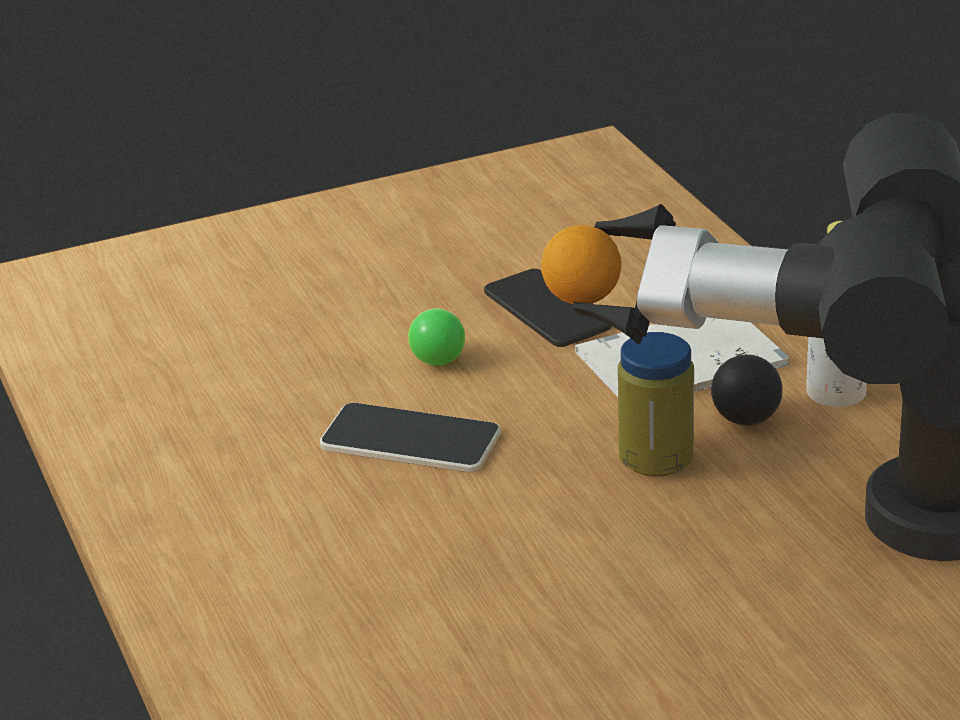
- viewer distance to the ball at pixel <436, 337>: 2.10 metres
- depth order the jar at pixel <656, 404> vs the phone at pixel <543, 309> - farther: The phone
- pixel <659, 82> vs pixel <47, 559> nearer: Pixel <47, 559>
